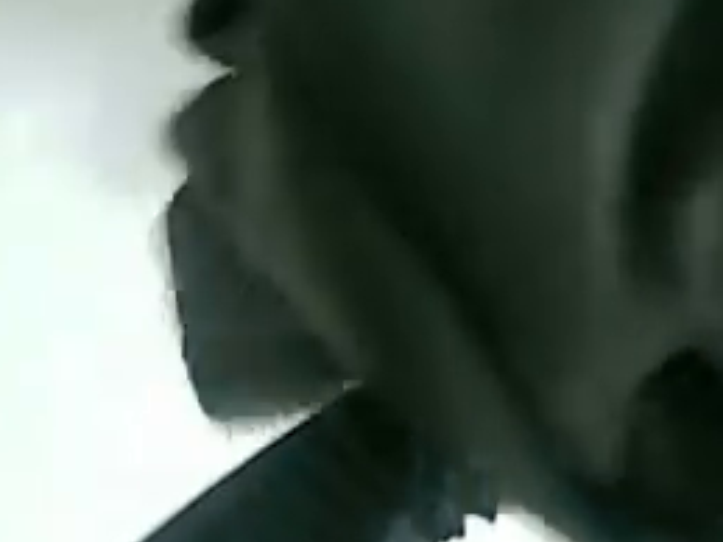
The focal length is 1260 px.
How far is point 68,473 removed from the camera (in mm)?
190

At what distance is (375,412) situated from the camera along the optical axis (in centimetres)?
12.1

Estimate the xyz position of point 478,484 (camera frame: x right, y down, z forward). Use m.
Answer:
(0.011, 0.020, 0.121)

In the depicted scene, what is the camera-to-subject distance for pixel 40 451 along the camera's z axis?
0.618ft

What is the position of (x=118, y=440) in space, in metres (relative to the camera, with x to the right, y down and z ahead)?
(-0.033, 0.023, 0.186)

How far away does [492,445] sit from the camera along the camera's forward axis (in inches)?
4.78

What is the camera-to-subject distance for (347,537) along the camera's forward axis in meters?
0.10

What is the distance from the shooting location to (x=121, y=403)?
18.4cm

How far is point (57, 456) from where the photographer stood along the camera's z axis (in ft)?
0.62

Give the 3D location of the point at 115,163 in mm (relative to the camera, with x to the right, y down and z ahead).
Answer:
(-31, -14, 168)

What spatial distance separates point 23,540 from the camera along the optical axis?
19.5 centimetres

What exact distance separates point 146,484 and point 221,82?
64 millimetres

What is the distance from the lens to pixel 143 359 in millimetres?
180
